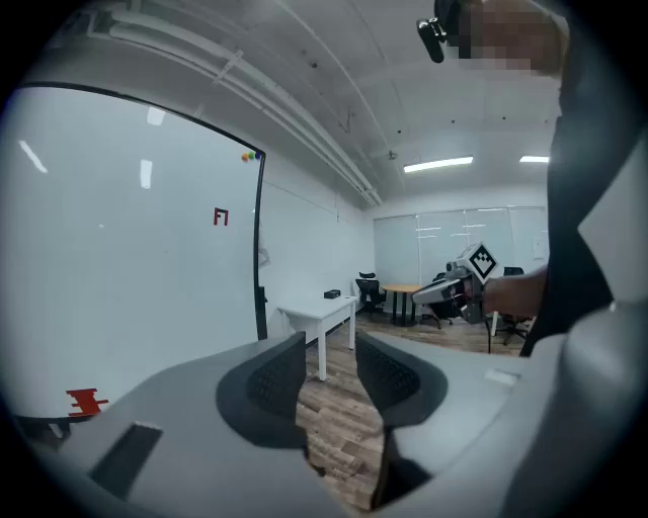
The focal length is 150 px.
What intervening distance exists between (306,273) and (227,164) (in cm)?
180.2

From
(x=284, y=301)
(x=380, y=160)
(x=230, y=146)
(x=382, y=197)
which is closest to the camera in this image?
(x=230, y=146)

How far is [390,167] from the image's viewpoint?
3232 millimetres

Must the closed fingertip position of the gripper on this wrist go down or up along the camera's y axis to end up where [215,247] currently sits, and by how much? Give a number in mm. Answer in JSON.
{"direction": "up", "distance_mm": 89}

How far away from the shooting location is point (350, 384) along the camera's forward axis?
1303mm

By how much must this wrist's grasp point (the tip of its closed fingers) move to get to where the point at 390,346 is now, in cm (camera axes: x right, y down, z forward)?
(2.5, -0.8, -4.1)

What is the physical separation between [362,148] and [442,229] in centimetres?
251.8

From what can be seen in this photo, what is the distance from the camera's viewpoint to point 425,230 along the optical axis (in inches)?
124.84

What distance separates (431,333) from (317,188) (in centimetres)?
322.3

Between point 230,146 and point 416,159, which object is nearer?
point 230,146

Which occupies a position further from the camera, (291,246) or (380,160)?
(380,160)

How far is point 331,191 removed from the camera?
9.227 feet

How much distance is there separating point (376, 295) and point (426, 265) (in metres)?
1.373

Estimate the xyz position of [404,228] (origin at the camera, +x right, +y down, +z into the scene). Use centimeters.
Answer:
(187.7, -72.5, 340.4)

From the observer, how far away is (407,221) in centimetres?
337.8

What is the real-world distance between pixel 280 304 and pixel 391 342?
186.8 centimetres

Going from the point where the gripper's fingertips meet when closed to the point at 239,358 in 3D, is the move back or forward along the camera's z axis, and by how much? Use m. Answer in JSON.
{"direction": "back", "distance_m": 0.048}

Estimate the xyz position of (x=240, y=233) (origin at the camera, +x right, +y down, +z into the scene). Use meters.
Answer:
(-0.310, -0.091, 0.507)

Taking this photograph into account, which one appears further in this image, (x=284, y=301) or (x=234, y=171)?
(x=284, y=301)

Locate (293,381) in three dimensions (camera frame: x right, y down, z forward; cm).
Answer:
(-2.1, 7.8, 7.9)

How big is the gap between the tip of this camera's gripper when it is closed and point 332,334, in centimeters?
275.1

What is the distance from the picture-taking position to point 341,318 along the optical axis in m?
3.036

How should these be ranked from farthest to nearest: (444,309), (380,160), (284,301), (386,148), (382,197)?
1. (382,197)
2. (380,160)
3. (386,148)
4. (284,301)
5. (444,309)

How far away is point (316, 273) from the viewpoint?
234.0cm

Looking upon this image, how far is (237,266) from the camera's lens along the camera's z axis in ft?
1.626

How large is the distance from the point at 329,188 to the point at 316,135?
3.828 ft

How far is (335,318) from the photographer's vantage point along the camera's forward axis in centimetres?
286.0
